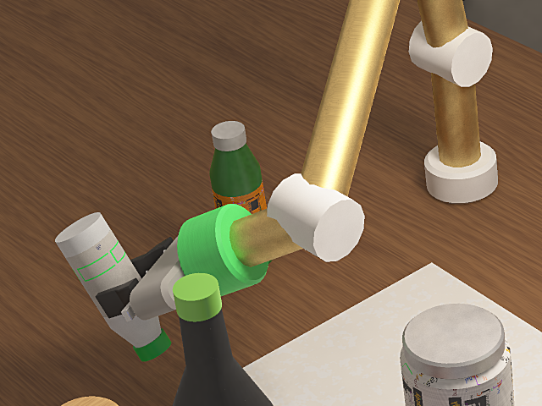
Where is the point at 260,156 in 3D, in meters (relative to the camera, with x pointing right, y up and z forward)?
(-0.011, 0.046, 1.934)

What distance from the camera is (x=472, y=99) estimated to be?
1775mm

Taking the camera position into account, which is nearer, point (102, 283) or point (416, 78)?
point (102, 283)

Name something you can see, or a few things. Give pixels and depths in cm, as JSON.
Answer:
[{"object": "jar", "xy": [456, 359], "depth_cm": 140.4}]

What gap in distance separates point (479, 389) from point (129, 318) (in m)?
0.293

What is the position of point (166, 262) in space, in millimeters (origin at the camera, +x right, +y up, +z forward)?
(-84, -48, 1548)

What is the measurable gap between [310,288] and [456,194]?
177 millimetres

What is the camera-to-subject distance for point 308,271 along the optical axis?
1.760 meters

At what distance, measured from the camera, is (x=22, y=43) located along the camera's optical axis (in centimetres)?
220.1

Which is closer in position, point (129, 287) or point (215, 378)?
point (215, 378)

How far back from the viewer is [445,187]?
71.19 inches

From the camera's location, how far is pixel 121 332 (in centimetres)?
159.9

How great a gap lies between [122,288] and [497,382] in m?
0.322

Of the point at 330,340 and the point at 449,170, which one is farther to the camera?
the point at 449,170

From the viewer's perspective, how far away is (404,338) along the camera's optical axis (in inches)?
56.37

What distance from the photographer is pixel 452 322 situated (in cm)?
144.0

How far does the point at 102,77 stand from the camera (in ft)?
6.928

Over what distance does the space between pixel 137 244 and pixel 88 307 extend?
10.1cm
